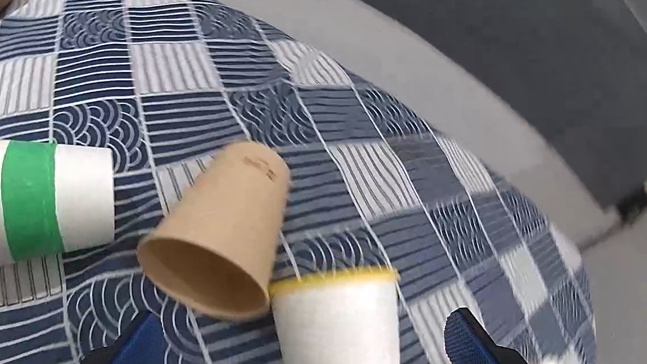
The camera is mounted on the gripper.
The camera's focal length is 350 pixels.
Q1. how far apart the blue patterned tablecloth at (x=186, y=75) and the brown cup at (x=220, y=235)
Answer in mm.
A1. About 191mm

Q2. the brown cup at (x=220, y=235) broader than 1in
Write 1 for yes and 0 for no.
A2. 1

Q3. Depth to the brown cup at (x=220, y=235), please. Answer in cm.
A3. About 15.4cm

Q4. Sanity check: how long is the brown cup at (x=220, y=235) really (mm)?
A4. About 96mm

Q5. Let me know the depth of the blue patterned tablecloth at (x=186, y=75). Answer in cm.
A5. About 27.9cm

